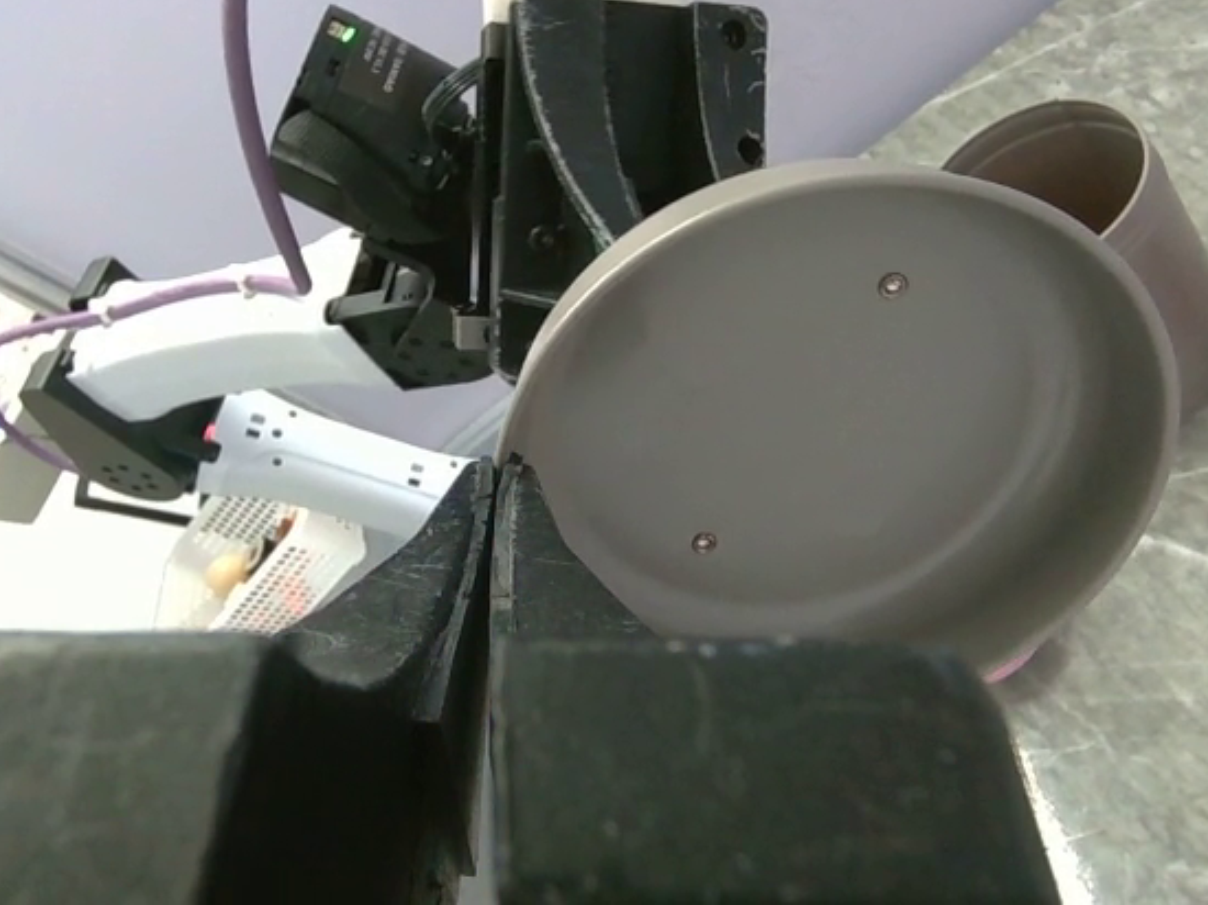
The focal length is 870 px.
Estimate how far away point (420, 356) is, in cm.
37.2
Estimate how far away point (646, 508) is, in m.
0.174
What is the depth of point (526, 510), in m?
0.117
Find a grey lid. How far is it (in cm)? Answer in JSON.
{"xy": [853, 398], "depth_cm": 16.6}
